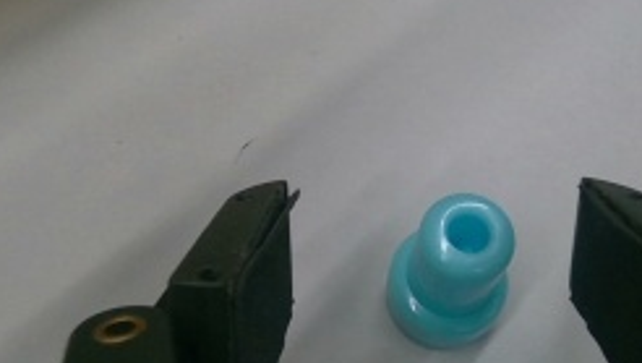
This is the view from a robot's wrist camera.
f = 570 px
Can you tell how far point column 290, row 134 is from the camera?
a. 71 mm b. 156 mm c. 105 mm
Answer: b.
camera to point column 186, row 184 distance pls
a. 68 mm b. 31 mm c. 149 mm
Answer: c.
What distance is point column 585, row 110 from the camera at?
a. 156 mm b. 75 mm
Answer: a.
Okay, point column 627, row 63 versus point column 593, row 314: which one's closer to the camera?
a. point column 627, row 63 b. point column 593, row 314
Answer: b.
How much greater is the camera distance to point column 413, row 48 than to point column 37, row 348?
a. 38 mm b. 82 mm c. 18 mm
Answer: a.
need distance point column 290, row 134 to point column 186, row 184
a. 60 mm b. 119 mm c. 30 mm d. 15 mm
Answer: c.
